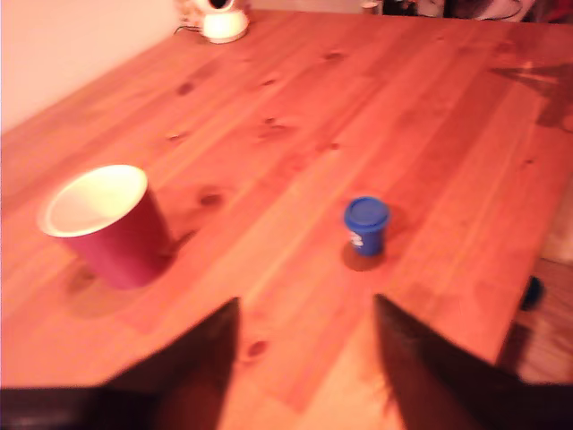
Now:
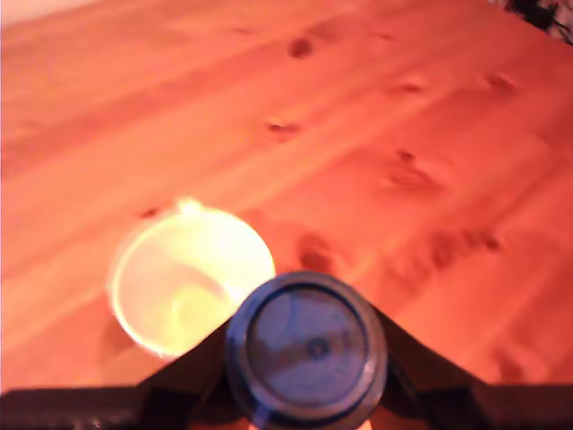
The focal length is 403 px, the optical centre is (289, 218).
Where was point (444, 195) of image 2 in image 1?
[298, 132]
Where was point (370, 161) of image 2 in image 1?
[243, 132]
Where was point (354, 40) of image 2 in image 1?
[224, 70]
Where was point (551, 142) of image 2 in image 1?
[374, 75]
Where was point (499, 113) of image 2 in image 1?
[333, 73]
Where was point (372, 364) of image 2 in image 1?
moved
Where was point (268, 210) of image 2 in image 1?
[173, 184]
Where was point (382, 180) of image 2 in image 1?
[253, 139]
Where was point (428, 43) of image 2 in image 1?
[278, 52]
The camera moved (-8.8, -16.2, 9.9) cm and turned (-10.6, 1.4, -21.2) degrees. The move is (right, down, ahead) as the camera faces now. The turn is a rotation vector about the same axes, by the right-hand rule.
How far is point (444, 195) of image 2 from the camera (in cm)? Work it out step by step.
Same point in image 1: (298, 132)
Lens distortion: small
Without the rotation = (298, 132) rotated by (10.6, -1.4, 21.2) degrees = (335, 60)
Disparity in y = 60 - 195 = -135 px
Pixels from centre = 60 - 218 = -158 px
Depth = (focal length * move down - pixels from centre * move ahead) / disparity = (403 * (-16.2) - (-158) * 9.9) / (-135) = (-6528.6 - (-1564.2)) / (-135) = -4964.4 / (-135) = 36.8 cm
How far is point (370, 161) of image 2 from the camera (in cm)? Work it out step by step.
Same point in image 1: (243, 132)
Lens distortion: small
Without the rotation = (243, 132) rotated by (10.6, -1.4, 21.2) degrees = (281, 38)
Disparity in y = 38 - 161 = -123 px
Pixels from centre = 38 - 218 = -180 px
Depth = (focal length * move down - pixels from centre * move ahead) / disparity = (403 * (-16.2) - (-180) * 9.9) / (-123) = (-6528.6 - (-1782)) / (-123) = -4746.6 / (-123) = 38.6 cm
